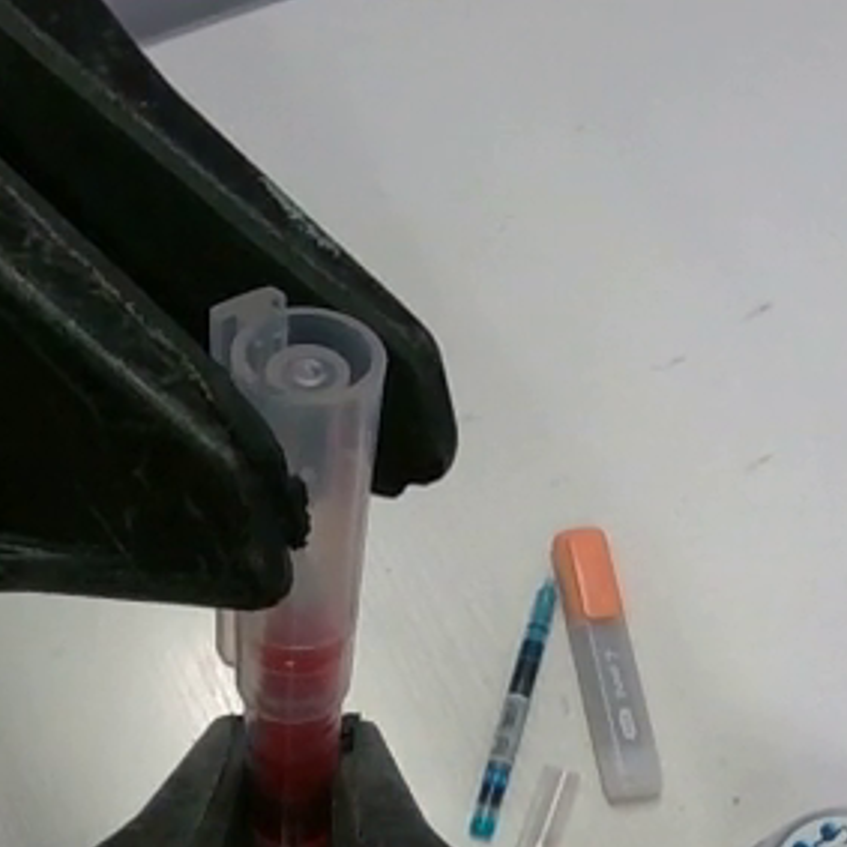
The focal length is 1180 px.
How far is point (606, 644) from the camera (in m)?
0.485
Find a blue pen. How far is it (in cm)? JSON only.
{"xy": [525, 677], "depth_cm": 48.5}
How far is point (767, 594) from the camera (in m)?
0.509
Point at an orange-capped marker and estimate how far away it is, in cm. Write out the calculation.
Location: (585, 558)
Opposite edges: (577, 532), (635, 798)
Size in the image = √((635 − 577)² + (798 − 532)²) = 272 px
True size ≈ 11.4 cm
Distance from the camera = focal length × true size / size in the image = 1180 × 11.4 / 272 = 49.5 cm
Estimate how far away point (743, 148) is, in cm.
61.7
